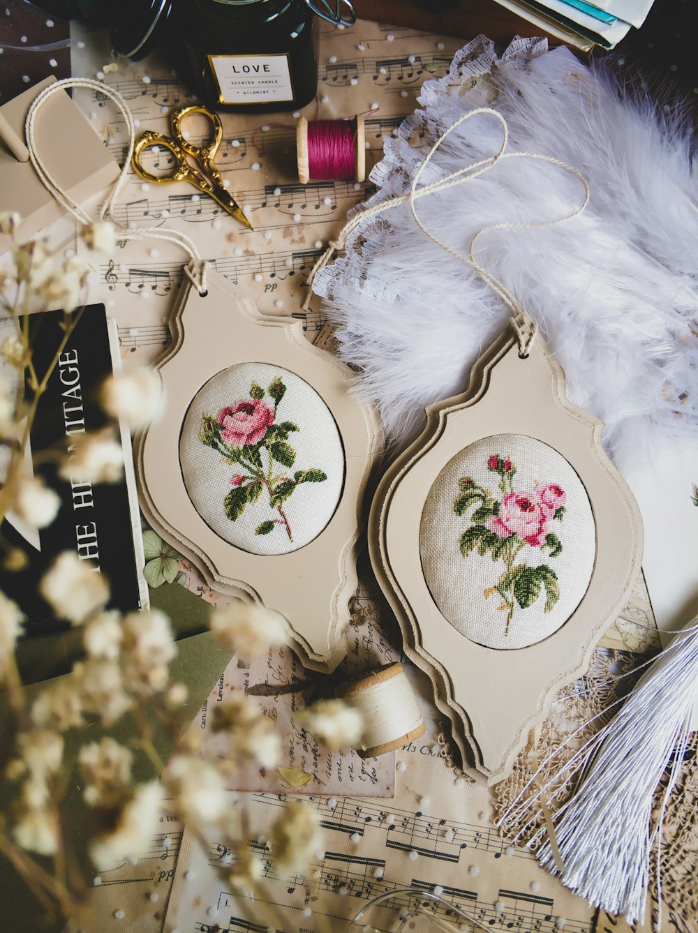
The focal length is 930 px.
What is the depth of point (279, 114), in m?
0.580
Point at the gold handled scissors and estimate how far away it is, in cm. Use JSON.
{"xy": [184, 163], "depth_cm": 57.4}
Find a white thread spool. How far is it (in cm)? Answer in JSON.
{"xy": [384, 709], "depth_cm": 50.7}
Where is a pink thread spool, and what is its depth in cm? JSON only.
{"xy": [330, 149], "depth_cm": 54.9}
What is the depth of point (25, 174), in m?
0.556
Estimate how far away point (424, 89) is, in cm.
56.0
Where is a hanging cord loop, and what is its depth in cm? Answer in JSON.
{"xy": [442, 185], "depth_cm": 53.8}
